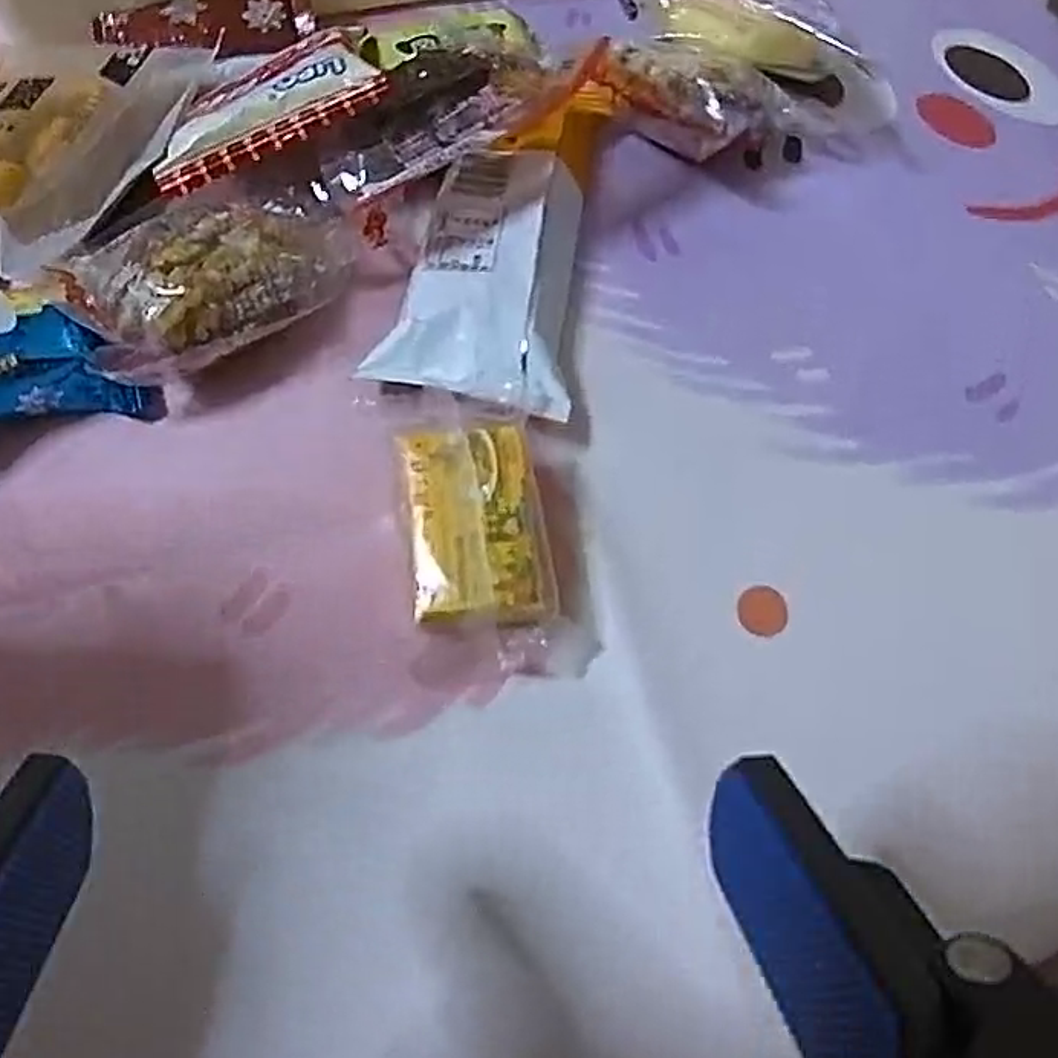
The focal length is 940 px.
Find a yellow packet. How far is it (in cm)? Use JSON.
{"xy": [477, 540], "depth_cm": 19.1}
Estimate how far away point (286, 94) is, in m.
0.234
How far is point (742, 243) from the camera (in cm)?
25.4
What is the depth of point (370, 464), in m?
0.227
